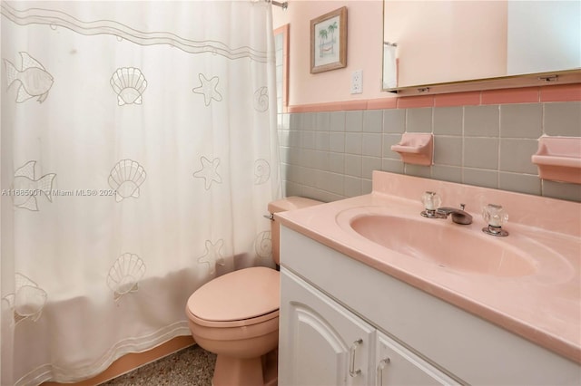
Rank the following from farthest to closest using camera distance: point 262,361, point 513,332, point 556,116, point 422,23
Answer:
point 262,361 > point 422,23 > point 556,116 > point 513,332

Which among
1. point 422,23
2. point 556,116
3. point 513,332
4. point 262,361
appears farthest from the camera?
point 262,361

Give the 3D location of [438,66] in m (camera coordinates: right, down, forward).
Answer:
(0.48, -0.41, 1.00)

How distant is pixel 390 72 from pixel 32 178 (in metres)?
1.30

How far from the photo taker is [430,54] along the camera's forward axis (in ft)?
3.37

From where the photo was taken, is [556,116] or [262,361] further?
[262,361]

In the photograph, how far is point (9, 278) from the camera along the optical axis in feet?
3.34

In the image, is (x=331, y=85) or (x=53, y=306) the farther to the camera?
(x=331, y=85)

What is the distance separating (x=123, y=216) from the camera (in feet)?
4.04

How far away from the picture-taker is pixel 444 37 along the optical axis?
992mm

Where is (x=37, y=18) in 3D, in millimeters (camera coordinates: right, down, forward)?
(-824, -570, 1011)

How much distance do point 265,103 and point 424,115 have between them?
30.4 inches

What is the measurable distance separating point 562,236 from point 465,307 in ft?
1.56

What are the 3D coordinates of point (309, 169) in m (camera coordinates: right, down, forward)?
(0.09, -0.12, 1.56)

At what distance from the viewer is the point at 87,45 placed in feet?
3.60

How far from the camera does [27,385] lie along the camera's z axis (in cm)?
112

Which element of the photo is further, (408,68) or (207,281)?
(207,281)

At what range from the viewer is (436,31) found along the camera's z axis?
1.01 meters

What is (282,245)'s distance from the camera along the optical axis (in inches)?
38.4

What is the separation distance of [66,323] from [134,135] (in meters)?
0.75

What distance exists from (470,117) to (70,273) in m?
1.49

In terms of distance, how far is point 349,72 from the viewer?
1317mm

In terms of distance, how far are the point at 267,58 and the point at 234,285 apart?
3.56ft
